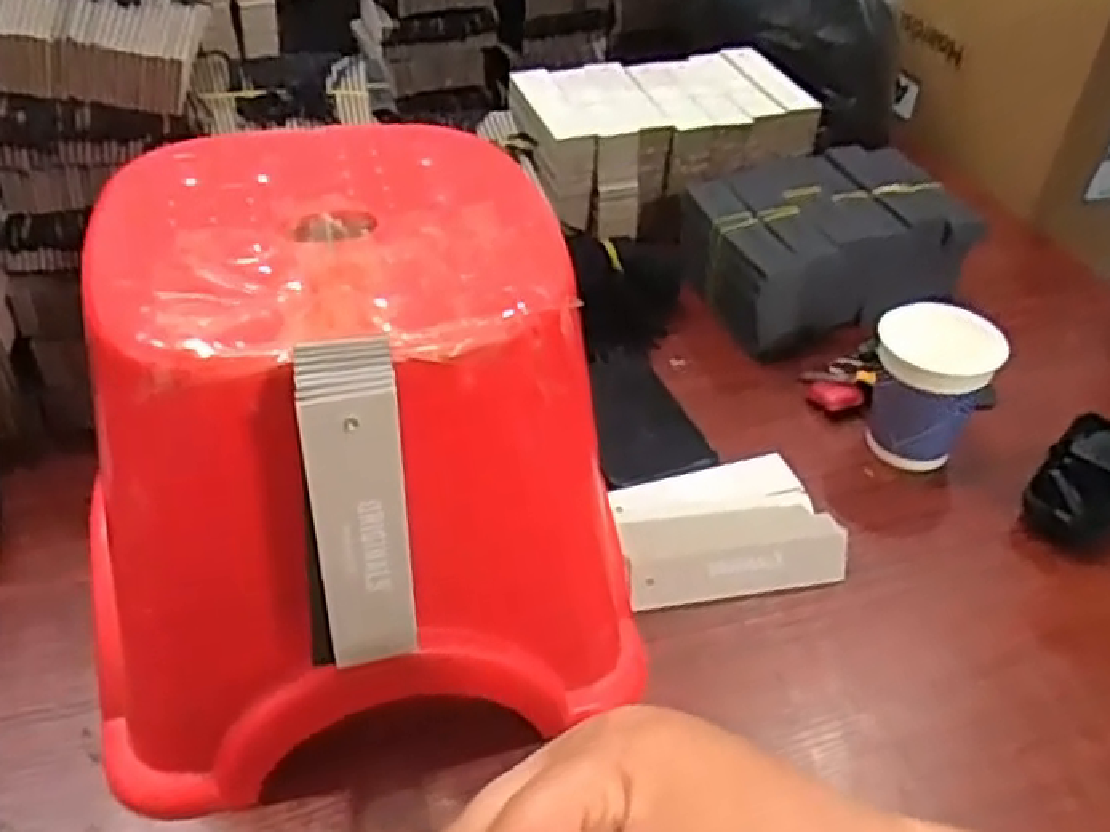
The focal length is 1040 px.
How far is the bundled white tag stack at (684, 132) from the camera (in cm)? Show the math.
Edges: (523, 132), (819, 103)
Physical size ≈ 24.7 cm
Apparent size = √((819 - 523)² + (132 - 103)²) = 297 px
Distance = focal length · physical size / apparent size = 1040 · 24.7 / 297 = 86.5 cm
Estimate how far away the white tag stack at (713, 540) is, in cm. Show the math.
Edges: (628, 576), (845, 528)
Physical size ≈ 13.1 cm
Apparent size = √((845 - 628)² + (576 - 528)²) = 222 px
Distance = focal length · physical size / apparent size = 1040 · 13.1 / 222 = 61.4 cm
